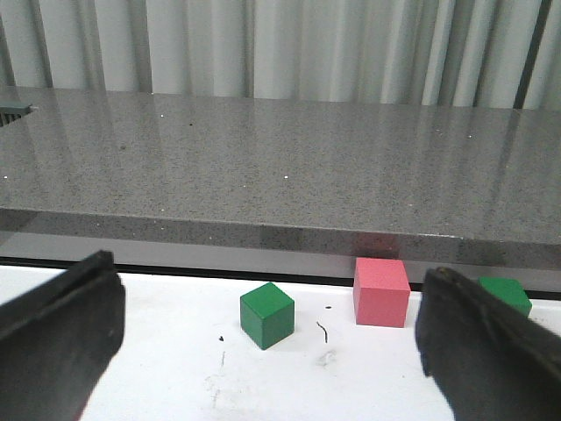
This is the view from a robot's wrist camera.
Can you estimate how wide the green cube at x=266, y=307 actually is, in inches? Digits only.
2.8
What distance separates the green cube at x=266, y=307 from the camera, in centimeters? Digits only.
50.1
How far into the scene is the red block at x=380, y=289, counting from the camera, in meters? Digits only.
0.518
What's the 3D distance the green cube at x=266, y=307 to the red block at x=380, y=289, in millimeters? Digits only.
139
